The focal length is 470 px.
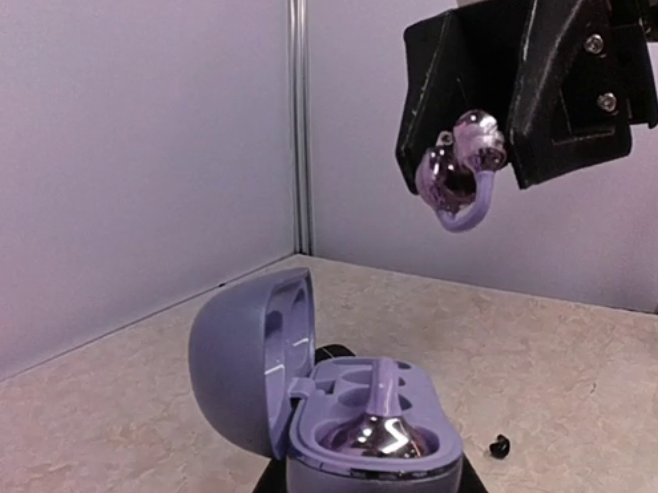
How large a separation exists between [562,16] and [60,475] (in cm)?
48.1

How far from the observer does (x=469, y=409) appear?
44.4 cm

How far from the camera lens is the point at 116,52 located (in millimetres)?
603

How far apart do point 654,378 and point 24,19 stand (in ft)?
2.96

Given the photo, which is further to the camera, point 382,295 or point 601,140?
point 382,295

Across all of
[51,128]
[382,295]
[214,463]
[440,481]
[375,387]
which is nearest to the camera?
[440,481]

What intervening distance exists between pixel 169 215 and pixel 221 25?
1.140 feet

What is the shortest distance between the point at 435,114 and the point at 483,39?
0.176 ft

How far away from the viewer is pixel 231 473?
0.37m

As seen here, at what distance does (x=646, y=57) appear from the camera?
0.13m

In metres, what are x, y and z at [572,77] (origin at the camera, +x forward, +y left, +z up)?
(0.139, -0.083, 0.058)

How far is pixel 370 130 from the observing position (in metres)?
0.90

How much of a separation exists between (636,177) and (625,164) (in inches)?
1.12

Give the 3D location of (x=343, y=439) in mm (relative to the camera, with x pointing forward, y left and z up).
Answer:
(64, -2, -28)

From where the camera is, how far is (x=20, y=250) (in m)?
0.53

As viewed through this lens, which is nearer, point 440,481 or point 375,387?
point 440,481

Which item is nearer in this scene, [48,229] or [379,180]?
[48,229]

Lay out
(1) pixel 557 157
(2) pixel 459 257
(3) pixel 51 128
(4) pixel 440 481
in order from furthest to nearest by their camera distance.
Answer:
(2) pixel 459 257, (3) pixel 51 128, (1) pixel 557 157, (4) pixel 440 481

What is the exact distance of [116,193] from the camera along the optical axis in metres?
0.65

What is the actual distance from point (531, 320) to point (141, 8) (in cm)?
74.8

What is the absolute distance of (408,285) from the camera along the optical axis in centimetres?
78.7

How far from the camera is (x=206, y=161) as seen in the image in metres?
0.79

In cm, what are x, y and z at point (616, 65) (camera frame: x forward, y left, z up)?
(13.2, -9.8, 6.2)
